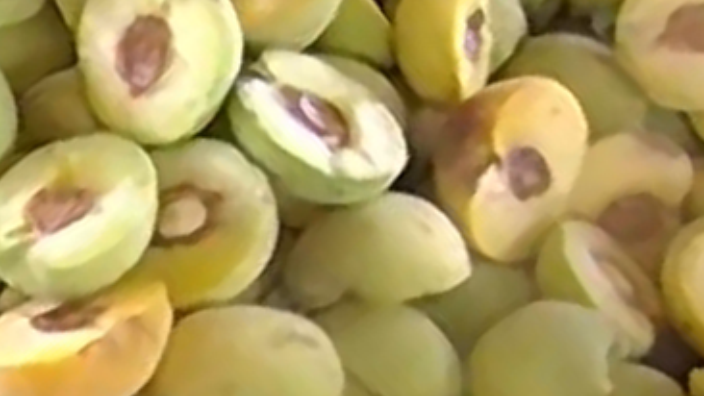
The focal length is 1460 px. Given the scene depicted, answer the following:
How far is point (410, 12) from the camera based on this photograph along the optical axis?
0.543 m

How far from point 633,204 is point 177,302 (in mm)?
200

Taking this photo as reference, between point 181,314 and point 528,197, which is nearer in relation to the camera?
point 181,314

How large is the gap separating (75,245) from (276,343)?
69 millimetres

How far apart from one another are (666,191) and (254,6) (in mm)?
180

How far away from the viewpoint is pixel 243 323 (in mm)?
456

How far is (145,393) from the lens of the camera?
17.50 inches

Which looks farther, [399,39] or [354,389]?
[399,39]

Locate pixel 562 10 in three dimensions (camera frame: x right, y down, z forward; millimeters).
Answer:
(91, -81, 645)

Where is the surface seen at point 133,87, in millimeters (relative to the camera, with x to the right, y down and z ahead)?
(-73, -37, 485)

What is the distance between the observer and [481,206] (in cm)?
52.0

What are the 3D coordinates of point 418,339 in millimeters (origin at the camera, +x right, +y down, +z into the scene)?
(22, 46, 477)

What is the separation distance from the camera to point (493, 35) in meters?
0.587

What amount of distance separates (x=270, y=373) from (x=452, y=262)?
8.4 centimetres

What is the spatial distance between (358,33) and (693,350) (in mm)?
169

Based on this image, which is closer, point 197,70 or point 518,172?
point 197,70

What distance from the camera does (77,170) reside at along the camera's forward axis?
467 millimetres

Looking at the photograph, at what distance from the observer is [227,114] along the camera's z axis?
1.560 ft

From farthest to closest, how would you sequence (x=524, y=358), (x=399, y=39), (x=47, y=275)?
(x=399, y=39)
(x=524, y=358)
(x=47, y=275)

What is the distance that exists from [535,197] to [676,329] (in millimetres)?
69

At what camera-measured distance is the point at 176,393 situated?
44.2cm

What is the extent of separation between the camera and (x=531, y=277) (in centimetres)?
53.6

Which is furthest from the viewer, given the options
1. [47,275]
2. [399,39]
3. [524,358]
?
[399,39]
